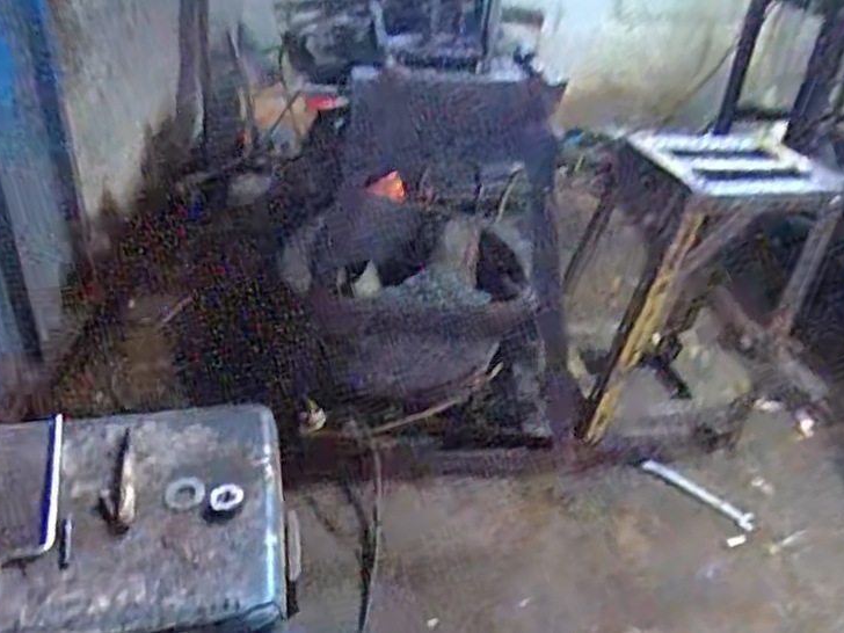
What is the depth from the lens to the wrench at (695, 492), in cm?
136.5
